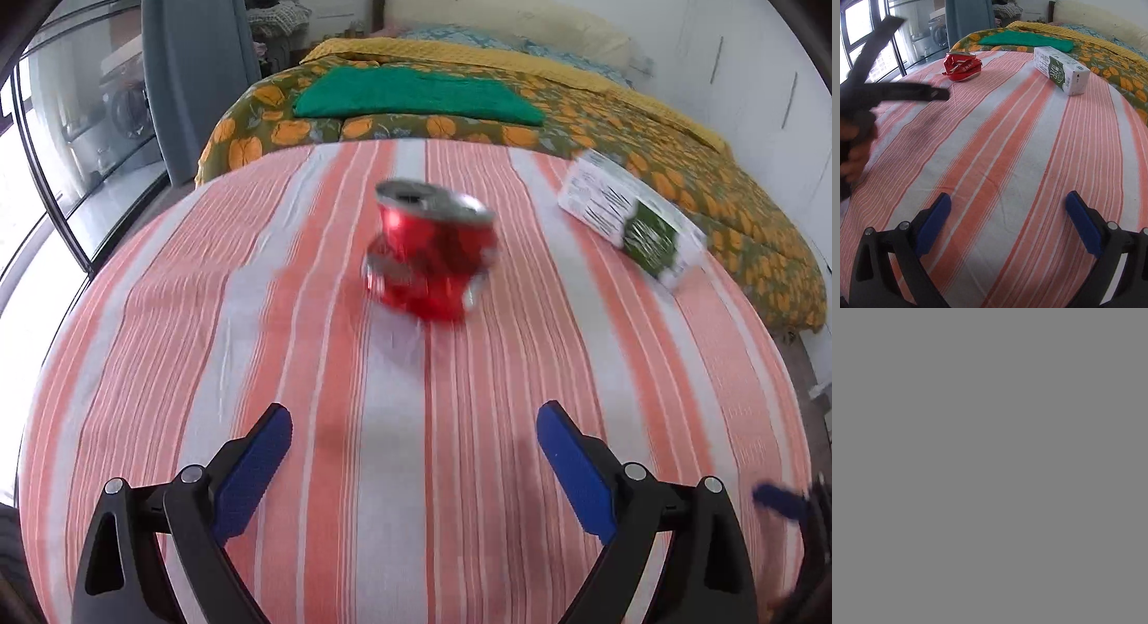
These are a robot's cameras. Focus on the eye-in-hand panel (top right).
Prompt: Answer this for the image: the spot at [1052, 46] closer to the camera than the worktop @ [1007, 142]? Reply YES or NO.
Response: NO

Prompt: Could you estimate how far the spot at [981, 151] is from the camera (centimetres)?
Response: approx. 14.0 cm

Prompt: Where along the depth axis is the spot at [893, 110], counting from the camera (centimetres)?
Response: approx. 22.3 cm

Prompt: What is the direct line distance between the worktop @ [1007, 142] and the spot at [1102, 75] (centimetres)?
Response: approx. 36.5 cm

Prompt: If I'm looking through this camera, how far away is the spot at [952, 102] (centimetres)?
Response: approx. 20.2 cm

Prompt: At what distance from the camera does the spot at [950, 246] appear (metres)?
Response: approx. 0.090 m

